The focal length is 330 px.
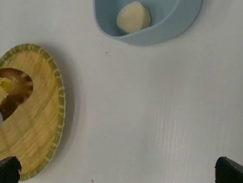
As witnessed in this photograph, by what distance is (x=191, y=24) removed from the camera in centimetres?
31.1

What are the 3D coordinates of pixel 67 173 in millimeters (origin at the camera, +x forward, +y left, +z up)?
(387, 65, -98)

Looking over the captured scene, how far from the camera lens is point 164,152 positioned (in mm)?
311

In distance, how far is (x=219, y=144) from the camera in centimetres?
27.9

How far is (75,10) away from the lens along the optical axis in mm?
413

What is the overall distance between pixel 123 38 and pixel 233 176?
20.7 centimetres

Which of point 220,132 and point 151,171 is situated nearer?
point 220,132

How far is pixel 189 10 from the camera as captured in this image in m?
0.290

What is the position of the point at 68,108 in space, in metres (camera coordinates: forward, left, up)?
(0.399, 0.064, -0.022)

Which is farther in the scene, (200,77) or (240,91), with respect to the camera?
(200,77)

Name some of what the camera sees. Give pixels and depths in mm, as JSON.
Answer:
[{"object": "desk", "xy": [189, 164], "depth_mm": 294}, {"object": "woven plate", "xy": [36, 144], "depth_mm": 412}]

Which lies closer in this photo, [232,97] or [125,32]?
[232,97]

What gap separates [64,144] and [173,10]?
8.30 inches

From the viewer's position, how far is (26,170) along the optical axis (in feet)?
1.331

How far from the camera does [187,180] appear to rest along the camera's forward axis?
0.292m

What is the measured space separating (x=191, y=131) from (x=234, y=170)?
0.570 feet

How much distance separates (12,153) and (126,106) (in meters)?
0.189

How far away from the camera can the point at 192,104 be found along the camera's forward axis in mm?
300
